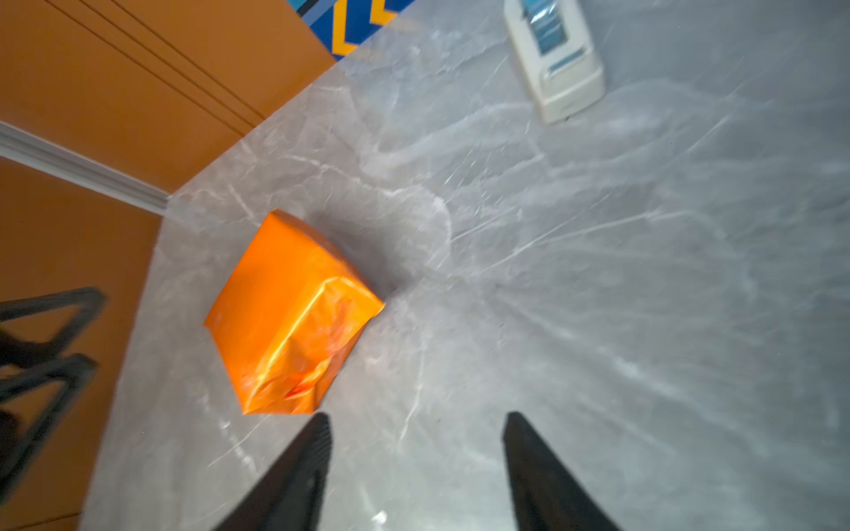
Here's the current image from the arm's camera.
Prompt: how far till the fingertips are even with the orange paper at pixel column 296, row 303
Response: 6 inches.

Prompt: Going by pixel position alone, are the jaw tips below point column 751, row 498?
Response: No.

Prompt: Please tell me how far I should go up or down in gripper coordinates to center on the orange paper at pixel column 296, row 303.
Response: Down: 2 inches.

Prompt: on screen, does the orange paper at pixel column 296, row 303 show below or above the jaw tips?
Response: Above.

